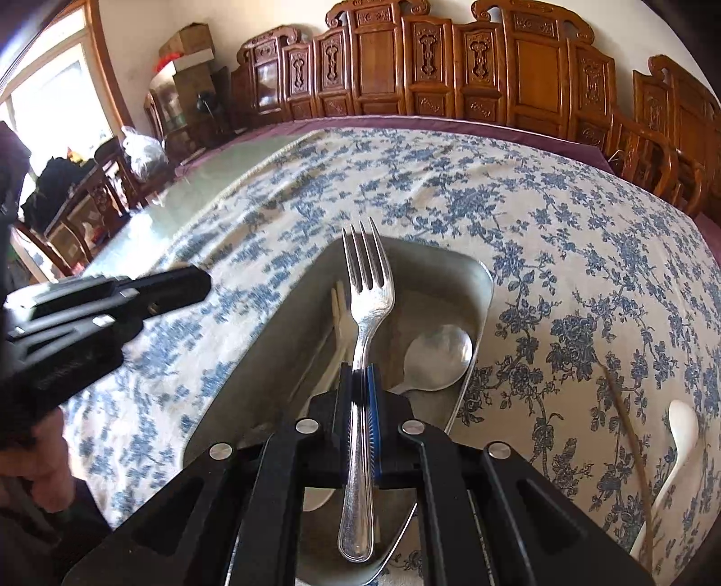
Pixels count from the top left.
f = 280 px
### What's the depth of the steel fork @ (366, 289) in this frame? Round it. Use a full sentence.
From the viewpoint of this photo, the steel fork @ (366, 289) is 15 cm away.

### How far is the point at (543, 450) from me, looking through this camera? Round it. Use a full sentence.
The image puts the point at (543, 450) at a depth of 13 cm.

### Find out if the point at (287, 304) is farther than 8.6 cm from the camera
Yes

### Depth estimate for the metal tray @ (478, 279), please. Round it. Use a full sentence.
The range from the camera to the metal tray @ (478, 279) is 17 cm.

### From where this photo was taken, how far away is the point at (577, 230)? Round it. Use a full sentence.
From where the picture was taken, the point at (577, 230) is about 25 cm away.

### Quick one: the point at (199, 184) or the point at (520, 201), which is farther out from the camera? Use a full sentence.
Between the point at (520, 201) and the point at (199, 184), the more distant from the lens is the point at (199, 184).

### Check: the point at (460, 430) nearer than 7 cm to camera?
No

